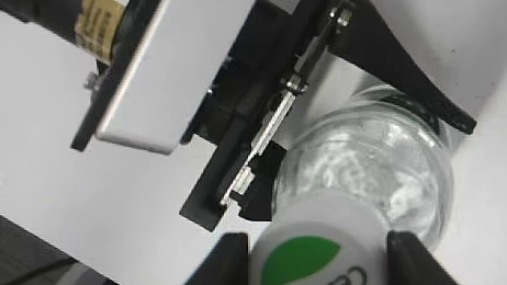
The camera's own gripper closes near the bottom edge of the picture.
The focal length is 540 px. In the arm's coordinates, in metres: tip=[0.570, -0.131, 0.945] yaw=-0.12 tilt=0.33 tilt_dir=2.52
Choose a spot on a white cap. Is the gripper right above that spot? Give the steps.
White cap: at (318, 280)
Spot straight below the gripper: (320, 276)
Error right in the picture ~ 0.003 m
Error up in the picture ~ 0.005 m
Picture right, in the arm's axes = (cos(yaw), sin(yaw)) = (cos(-0.12), sin(-0.12)) = (0.993, -0.120)
Picture up, in the arm's axes = (-sin(yaw), cos(yaw)) = (0.120, 0.993)
Move = error right * picture right + error up * picture up = 0.003 * (0.993, -0.120) + 0.005 * (0.120, 0.993) = (0.004, 0.005) m
Target = tip + move = (0.570, -0.131) + (0.004, 0.005) = (0.574, -0.126) m
Distance to move = sqrt(0.004**2 + 0.005**2) = 0.006 m
Lined up (within 0.02 m)? 0.006 < 0.02, so yes
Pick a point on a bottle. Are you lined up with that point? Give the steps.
Bottle: at (368, 172)
Spot straight below the gripper: (320, 276)
Error right in the picture ~ 0.004 m
Error up in the picture ~ 0.016 m
Picture right, in the arm's axes = (cos(yaw), sin(yaw)) = (cos(-0.12), sin(-0.12)) = (0.993, -0.120)
Picture up, in the arm's axes = (-sin(yaw), cos(yaw)) = (0.120, 0.993)
Move = error right * picture right + error up * picture up = 0.004 * (0.993, -0.120) + 0.016 * (0.120, 0.993) = (0.006, 0.015) m
Target = tip + move = (0.570, -0.131) + (0.006, 0.015) = (0.576, -0.116) m
Distance to move = sqrt(0.006**2 + 0.015**2) = 0.016 m
Lined up (within 0.02 m)? 0.016 < 0.02, so yes
